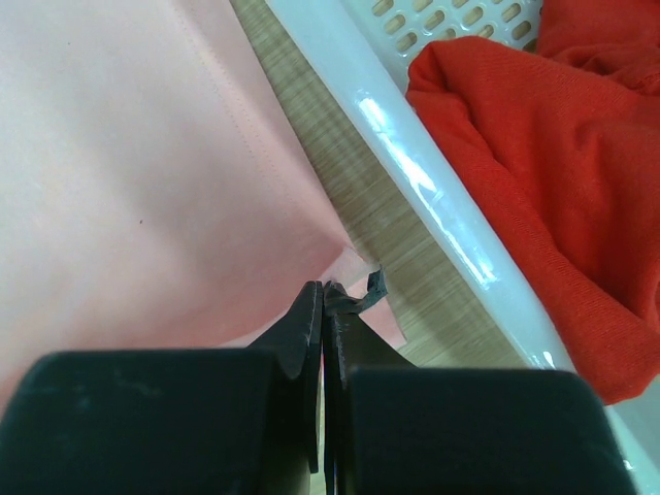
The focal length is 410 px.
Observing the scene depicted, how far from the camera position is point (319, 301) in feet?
0.407

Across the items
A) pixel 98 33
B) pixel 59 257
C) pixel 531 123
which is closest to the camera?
pixel 531 123

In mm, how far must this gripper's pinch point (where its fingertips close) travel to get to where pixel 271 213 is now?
76

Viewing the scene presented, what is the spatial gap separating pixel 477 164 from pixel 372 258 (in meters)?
0.101

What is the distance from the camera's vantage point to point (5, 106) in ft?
0.635

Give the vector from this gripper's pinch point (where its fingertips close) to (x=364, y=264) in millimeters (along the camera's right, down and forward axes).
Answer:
(20, -9, 68)

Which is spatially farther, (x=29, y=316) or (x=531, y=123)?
(x=29, y=316)

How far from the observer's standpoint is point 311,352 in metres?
0.086

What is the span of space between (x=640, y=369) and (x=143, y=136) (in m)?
0.216

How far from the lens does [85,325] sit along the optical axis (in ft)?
0.727

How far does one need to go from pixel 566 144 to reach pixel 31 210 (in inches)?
9.47

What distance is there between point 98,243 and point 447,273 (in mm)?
187

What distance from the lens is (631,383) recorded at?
0.336ft

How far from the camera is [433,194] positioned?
10.3cm

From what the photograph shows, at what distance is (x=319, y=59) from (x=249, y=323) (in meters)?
0.162

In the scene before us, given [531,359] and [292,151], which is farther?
[292,151]

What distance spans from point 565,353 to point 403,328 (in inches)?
4.73

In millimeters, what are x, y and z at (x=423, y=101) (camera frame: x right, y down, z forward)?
(32, -51, 142)

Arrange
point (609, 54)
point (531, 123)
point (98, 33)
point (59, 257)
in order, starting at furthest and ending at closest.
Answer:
point (59, 257) > point (98, 33) > point (609, 54) > point (531, 123)

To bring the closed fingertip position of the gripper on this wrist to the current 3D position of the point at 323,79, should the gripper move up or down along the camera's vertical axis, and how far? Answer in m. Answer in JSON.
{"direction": "up", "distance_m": 0.058}

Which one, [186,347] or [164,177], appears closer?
[164,177]

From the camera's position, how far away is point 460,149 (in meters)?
0.127

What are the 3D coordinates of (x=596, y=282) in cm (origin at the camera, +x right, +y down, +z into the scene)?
(8.4, 1.1, 12.7)

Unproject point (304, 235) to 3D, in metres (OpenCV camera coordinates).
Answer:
(-0.014, -0.006, 0.214)

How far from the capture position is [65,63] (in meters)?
0.190

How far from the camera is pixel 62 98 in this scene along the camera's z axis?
194mm

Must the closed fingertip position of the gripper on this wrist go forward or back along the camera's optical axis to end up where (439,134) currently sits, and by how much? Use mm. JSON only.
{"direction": "back", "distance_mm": 19}
